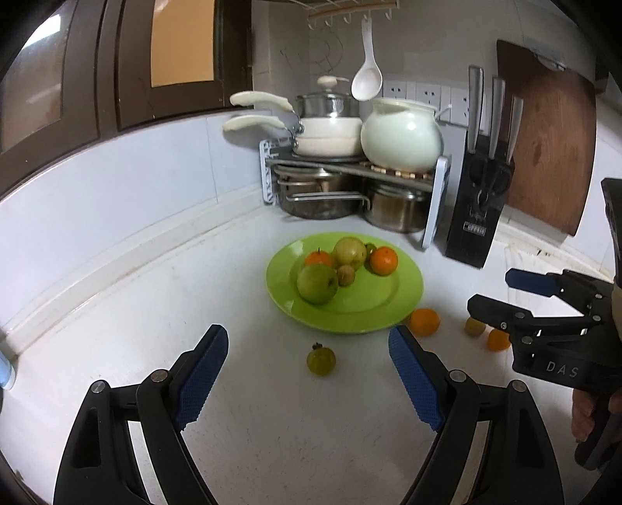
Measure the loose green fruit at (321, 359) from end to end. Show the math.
True span ≈ 2.9 cm
Endpoints: (314, 374), (328, 347)
Span in the image = sqrt((328 - 314)^2 + (374 - 347)^2) = 30 px
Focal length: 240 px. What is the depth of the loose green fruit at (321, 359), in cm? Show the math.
Depth = focal length * true span / span in the image = 240 * 2.9 / 30 = 23.2 cm
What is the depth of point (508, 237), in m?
0.422
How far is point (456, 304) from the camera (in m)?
0.292
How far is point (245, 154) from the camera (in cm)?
51.0
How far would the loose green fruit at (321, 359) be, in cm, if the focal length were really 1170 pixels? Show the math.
Depth = focal length * true span / span in the image = 1170 * 2.9 / 30 = 113.1 cm
